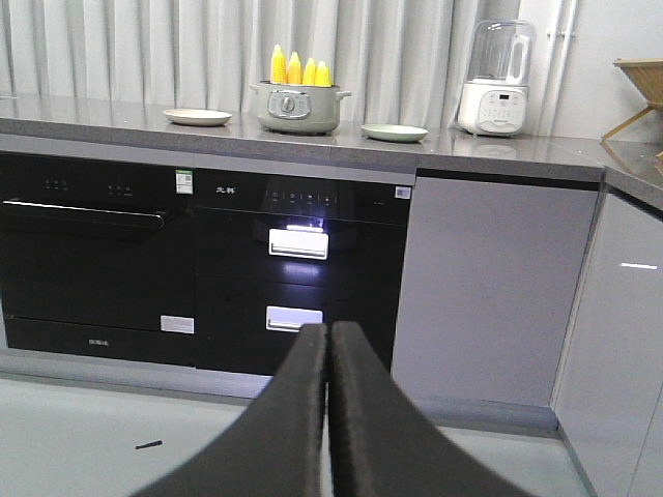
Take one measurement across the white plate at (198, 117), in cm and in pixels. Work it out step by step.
True size ~ 17.8 cm
Opposite edges: (167, 117), (230, 117)
Size in pixels = 230 - 167 = 63 px
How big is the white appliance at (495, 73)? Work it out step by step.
True size ~ 36.9 cm
Opposite edges: (489, 133), (502, 21)
Size in pixels = sqrt((502 - 489)**2 + (133 - 21)**2) = 113 px
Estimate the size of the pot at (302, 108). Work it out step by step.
True size ~ 23.8 cm
Opposite edges: (257, 105), (339, 111)
Size in pixels = sqrt((339 - 257)**2 + (111 - 105)**2) = 82 px
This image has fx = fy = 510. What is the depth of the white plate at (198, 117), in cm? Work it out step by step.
Distance = focal length * true size / size in pixels = 510 * 17.8 / 63 = 144.1 cm
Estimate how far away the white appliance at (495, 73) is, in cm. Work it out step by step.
Distance = focal length * true size / size in pixels = 510 * 36.9 / 113 = 166.5 cm
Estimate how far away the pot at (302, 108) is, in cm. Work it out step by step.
Distance = focal length * true size / size in pixels = 510 * 23.8 / 82 = 148.0 cm
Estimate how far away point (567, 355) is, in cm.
145.9
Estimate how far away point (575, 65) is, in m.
1.818
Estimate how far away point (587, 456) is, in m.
1.305
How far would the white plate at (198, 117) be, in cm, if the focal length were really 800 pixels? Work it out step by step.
Distance = focal length * true size / size in pixels = 800 * 17.8 / 63 = 226.0 cm
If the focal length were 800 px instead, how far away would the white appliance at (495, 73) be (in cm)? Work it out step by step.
Distance = focal length * true size / size in pixels = 800 * 36.9 / 113 = 261.2 cm
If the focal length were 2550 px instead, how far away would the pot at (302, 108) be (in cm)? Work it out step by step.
Distance = focal length * true size / size in pixels = 2550 * 23.8 / 82 = 740.1 cm
